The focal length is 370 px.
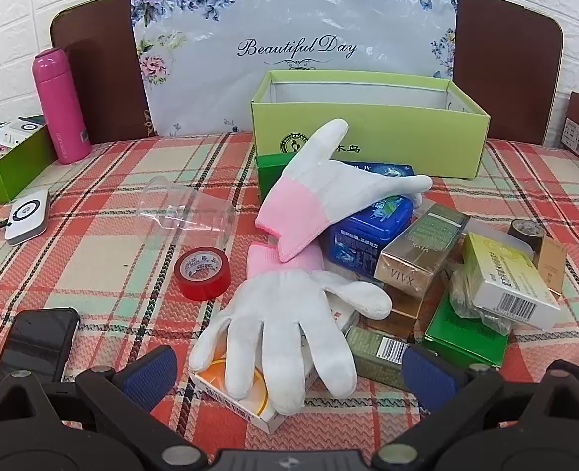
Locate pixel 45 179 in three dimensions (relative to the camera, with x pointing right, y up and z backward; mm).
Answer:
(-380, 94, -479)

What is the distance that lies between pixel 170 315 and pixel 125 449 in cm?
23.3

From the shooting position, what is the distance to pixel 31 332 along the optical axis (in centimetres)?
24.8

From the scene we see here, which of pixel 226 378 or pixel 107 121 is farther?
pixel 107 121

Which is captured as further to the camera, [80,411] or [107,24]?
[107,24]

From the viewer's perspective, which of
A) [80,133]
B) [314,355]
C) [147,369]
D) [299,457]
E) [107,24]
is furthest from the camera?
[80,133]

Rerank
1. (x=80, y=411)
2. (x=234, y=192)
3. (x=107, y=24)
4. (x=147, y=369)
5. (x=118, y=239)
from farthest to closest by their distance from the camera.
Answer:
(x=107, y=24)
(x=234, y=192)
(x=118, y=239)
(x=147, y=369)
(x=80, y=411)

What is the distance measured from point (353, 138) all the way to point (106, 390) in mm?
380

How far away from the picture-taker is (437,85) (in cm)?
49.4

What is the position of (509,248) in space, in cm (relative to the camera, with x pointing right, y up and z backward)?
(20.3, -0.9, -29.7)

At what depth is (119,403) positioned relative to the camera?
0.073 metres

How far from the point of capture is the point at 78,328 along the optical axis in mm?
265

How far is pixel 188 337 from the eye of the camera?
25.9 centimetres

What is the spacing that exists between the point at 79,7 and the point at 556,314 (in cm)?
71.2

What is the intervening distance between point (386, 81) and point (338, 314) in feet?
1.301

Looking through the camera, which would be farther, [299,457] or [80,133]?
[80,133]

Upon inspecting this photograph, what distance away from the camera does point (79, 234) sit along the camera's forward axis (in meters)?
0.362

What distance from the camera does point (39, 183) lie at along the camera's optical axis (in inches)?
18.64

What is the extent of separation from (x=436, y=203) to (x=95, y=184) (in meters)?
0.420

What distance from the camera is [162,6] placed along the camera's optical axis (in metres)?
0.444

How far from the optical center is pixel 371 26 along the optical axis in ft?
1.514

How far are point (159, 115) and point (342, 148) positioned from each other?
31.9 cm

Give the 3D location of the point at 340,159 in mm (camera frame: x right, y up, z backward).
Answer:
(59, 90, -424)
